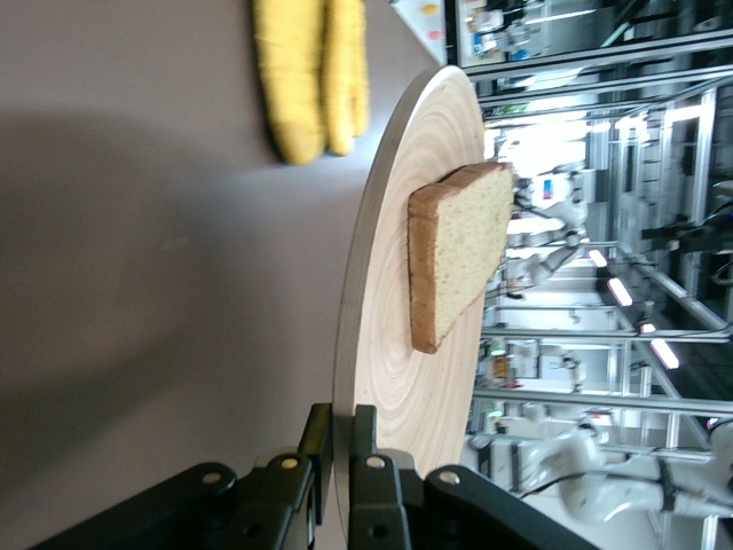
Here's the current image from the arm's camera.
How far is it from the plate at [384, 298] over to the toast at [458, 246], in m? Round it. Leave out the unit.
0.08

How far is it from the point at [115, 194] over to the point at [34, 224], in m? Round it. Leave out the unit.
0.05

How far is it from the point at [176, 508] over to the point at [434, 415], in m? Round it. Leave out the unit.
0.26

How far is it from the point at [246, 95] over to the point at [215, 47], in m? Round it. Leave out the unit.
0.04

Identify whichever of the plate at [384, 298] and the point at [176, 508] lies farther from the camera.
plate at [384, 298]

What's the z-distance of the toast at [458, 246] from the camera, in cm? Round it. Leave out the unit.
30

